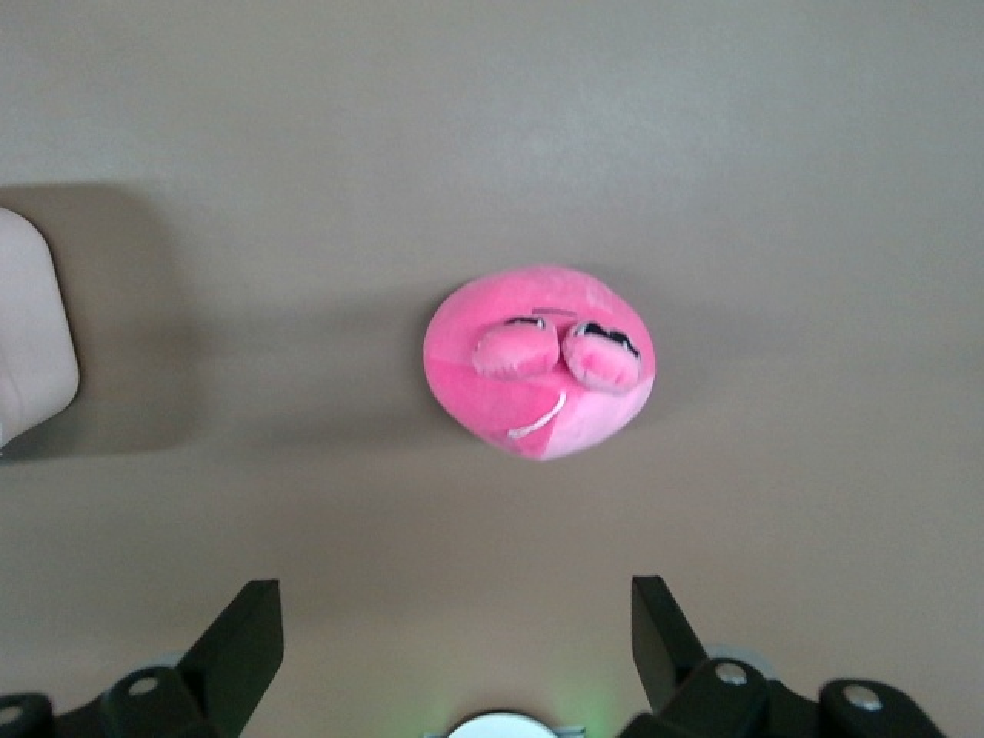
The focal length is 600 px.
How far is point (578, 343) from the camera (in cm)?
38.2
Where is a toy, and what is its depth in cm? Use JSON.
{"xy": [538, 357], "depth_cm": 36.7}
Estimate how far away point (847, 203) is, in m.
0.518
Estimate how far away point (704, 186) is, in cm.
51.7
